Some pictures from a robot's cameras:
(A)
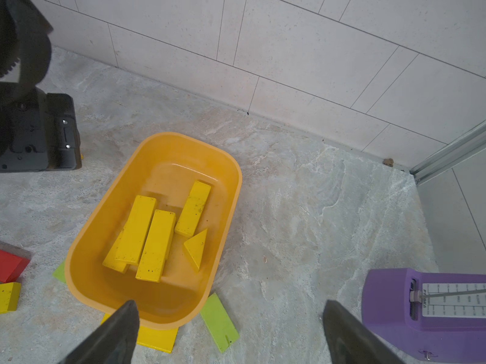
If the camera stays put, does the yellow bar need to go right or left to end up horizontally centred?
Right.
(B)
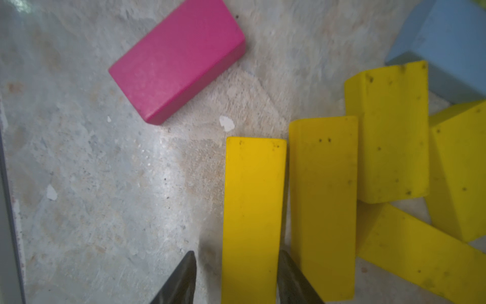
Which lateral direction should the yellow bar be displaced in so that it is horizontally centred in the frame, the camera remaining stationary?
Left.
